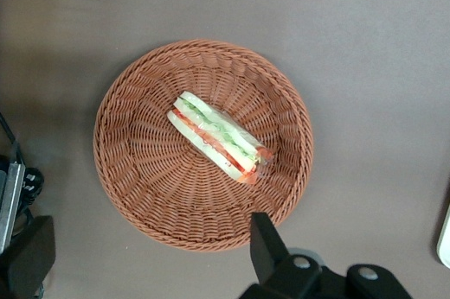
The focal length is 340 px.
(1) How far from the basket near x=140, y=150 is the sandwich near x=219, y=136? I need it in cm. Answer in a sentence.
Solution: The distance is about 15.1 cm.
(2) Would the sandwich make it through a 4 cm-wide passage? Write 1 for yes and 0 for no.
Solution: 0
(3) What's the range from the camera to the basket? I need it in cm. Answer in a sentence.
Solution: It's about 49.2 cm away.
